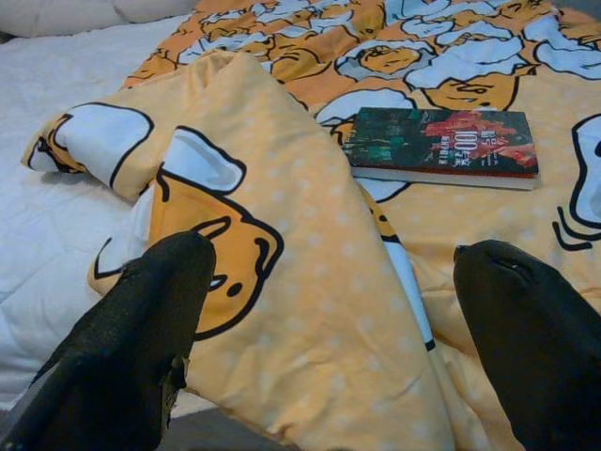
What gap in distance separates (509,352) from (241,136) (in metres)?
0.345

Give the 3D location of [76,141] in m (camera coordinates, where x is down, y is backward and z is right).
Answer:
(-0.100, -0.447, -0.270)

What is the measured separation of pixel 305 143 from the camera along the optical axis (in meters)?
0.370

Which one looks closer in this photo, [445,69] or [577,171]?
[577,171]

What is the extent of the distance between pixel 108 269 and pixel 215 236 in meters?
0.127

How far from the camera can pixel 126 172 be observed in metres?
0.426

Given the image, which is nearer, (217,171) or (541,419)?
(541,419)

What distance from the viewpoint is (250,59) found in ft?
1.621

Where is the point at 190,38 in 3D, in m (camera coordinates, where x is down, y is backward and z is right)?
(-0.474, -0.953, -0.288)

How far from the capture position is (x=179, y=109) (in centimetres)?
49.3

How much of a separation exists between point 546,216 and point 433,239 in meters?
0.107

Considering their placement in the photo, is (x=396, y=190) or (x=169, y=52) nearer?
(x=396, y=190)

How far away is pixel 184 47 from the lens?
2.936ft

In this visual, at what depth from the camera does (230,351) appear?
0.270 metres

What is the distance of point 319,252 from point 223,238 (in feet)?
0.264

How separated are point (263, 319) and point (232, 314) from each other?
0.023 m

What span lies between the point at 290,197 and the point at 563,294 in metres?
0.263

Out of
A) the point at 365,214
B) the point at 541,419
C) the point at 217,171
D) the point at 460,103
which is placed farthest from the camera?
the point at 460,103

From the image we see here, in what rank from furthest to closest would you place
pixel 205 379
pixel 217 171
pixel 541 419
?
pixel 217 171, pixel 205 379, pixel 541 419

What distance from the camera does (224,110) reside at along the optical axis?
1.345 ft

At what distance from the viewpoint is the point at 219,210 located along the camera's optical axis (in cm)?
32.8

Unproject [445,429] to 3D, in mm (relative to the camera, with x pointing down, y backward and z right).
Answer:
(140, -258, 97)

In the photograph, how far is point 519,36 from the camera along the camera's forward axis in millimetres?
655
